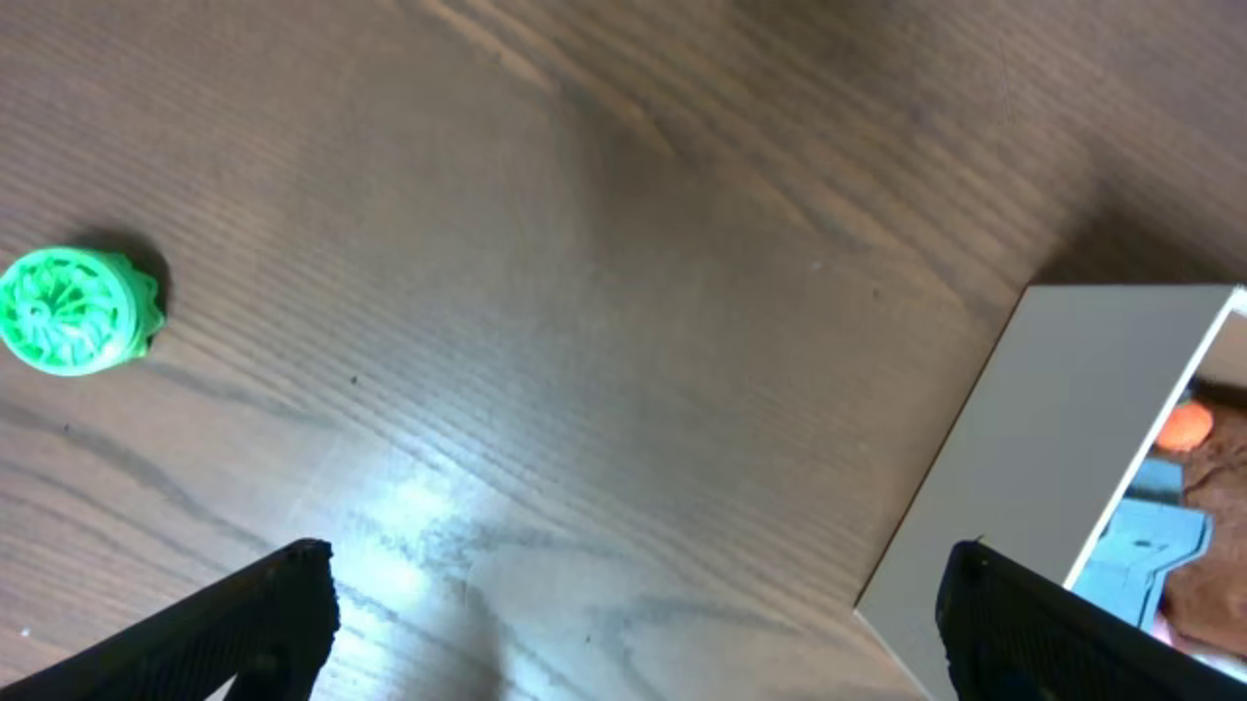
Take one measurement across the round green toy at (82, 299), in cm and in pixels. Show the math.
True size ≈ 5.1 cm
Opposite edges: (82, 250), (82, 374)
Apparent size = 374 − 250 = 124 px
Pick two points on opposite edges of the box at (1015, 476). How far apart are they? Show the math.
True size ≈ 19.3 cm
Opposite edges: (876, 636), (1181, 287)
Apparent size = √((1181 − 876)² + (636 − 287)²) = 463 px
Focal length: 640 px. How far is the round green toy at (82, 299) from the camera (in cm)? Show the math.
Distance = focal length × true size ÷ apparent size = 640 × 5.1 ÷ 124 = 26.3 cm
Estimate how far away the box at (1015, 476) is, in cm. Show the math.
Distance = focal length × true size ÷ apparent size = 640 × 19.3 ÷ 463 = 26.7 cm
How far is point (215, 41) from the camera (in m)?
0.271
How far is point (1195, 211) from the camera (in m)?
0.316
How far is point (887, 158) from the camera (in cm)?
30.0
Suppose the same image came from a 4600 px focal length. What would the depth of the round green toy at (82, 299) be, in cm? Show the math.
Distance = focal length × true size ÷ apparent size = 4600 × 5.1 ÷ 124 = 189.2 cm
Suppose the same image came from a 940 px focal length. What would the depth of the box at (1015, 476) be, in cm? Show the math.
Distance = focal length × true size ÷ apparent size = 940 × 19.3 ÷ 463 = 39.2 cm
